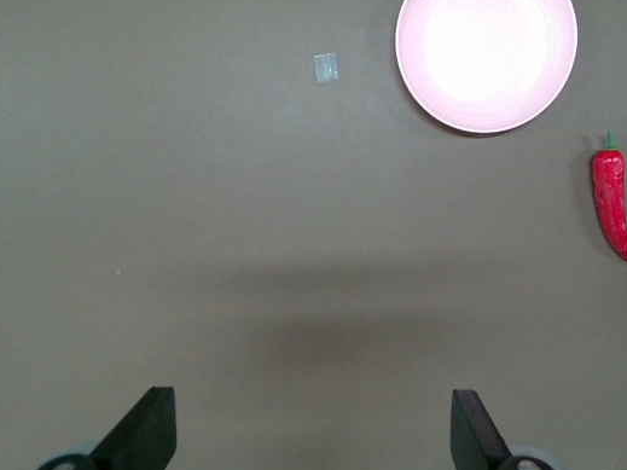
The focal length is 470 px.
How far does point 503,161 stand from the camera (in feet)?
1.731

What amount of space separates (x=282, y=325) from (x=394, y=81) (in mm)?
318

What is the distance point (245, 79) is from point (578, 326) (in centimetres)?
49.4

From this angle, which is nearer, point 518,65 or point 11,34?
point 518,65

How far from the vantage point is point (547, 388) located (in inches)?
22.20

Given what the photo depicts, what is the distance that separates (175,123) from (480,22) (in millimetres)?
365

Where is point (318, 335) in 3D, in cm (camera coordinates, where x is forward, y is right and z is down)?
(57.7, 0.7, 12.2)

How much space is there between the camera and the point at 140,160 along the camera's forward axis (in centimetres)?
56.2

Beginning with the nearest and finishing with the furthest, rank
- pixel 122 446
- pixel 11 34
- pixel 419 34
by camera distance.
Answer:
pixel 122 446 → pixel 419 34 → pixel 11 34

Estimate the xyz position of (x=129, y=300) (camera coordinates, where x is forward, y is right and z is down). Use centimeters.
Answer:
(58.9, -22.4, 7.9)

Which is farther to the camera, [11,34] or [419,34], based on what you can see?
[11,34]

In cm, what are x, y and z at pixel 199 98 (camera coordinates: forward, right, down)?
(54.5, -13.1, -15.8)

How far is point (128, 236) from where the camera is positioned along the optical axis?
1.894 feet

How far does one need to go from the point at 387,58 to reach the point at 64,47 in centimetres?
37.1

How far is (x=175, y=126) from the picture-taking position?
552 millimetres

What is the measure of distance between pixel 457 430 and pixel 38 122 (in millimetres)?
593

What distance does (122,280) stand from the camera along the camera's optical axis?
1.924 ft

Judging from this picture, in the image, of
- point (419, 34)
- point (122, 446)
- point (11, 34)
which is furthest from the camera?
point (11, 34)

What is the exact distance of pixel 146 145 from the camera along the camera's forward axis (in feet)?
1.833

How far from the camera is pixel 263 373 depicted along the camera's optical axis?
59.0cm

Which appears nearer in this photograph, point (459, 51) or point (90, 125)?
point (459, 51)

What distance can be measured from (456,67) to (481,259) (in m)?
0.224

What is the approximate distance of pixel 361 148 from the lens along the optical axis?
0.539 m
